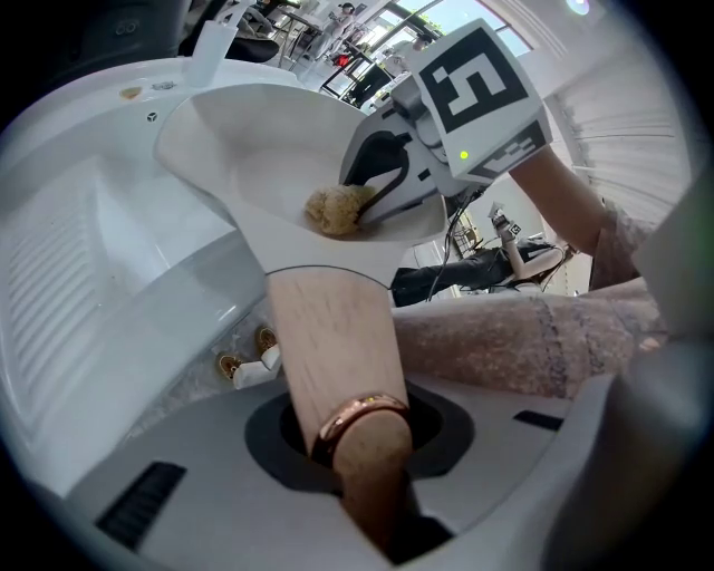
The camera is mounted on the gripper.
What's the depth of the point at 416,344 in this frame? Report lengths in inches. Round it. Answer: 4 inches
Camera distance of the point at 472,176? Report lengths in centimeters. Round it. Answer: 8 centimeters
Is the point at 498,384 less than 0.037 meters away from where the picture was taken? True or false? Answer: False
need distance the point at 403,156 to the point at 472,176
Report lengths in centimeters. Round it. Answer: 7 centimeters
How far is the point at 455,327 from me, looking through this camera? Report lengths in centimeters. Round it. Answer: 9 centimeters
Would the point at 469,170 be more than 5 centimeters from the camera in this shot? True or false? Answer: True
